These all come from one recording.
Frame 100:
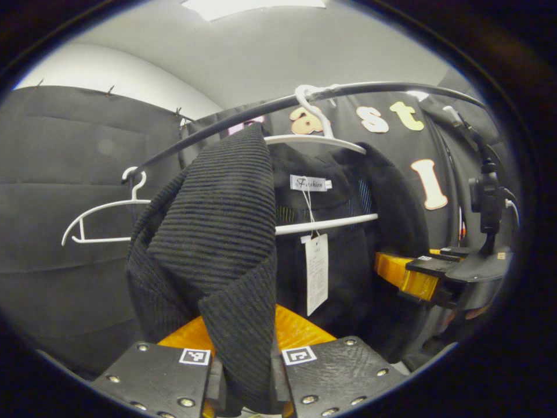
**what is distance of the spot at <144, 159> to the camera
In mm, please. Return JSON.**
{"estimate_mm": 869}

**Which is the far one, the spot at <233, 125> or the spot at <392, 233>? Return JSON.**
{"estimate": "spot at <233, 125>"}

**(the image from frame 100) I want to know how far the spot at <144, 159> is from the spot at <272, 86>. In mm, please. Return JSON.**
{"estimate_mm": 2468}

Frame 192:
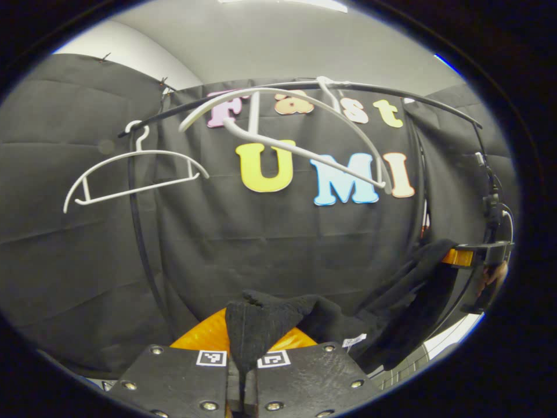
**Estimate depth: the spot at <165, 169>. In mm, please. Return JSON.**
{"estimate_mm": 931}

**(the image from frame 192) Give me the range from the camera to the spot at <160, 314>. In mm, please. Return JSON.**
{"estimate_mm": 744}

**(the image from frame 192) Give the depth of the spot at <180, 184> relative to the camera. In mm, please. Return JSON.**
{"estimate_mm": 937}

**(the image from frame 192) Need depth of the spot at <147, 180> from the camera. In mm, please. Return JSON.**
{"estimate_mm": 874}

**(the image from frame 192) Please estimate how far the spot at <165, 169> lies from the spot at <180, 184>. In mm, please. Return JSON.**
{"estimate_mm": 159}

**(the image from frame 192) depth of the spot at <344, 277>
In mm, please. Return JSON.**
{"estimate_mm": 852}

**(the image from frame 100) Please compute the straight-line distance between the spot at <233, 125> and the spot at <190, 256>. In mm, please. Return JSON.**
{"estimate_mm": 246}

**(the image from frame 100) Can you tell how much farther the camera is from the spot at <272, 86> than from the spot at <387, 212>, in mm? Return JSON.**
{"estimate_mm": 2118}

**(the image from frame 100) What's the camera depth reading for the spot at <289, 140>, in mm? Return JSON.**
{"estimate_mm": 172}

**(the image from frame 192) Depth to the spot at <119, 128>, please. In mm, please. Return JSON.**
{"estimate_mm": 631}

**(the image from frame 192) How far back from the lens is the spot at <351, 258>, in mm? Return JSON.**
{"estimate_mm": 856}

